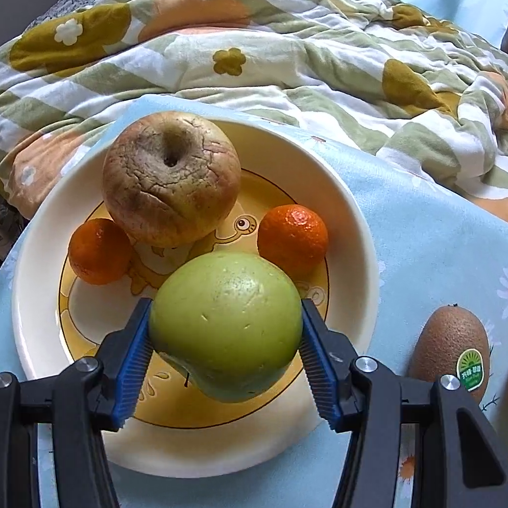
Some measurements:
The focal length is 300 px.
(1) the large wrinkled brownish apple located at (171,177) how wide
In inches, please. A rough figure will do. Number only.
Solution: 3
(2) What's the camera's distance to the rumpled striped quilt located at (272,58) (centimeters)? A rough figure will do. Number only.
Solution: 50
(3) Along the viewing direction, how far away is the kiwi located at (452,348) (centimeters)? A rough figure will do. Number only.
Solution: 10
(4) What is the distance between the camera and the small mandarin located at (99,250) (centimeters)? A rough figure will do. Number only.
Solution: 15
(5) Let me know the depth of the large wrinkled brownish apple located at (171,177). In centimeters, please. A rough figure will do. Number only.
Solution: 13
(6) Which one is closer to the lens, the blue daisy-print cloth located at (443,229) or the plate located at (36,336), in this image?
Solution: plate
